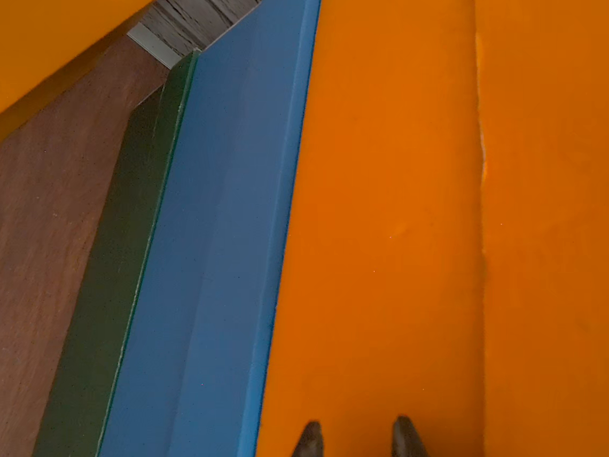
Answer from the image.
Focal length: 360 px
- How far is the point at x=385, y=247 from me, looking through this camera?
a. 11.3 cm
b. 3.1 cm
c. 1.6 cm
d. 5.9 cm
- a. 11.3 cm
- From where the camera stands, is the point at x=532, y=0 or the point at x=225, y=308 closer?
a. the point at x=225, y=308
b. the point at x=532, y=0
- b. the point at x=532, y=0
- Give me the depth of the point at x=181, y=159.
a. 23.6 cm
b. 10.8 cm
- a. 23.6 cm
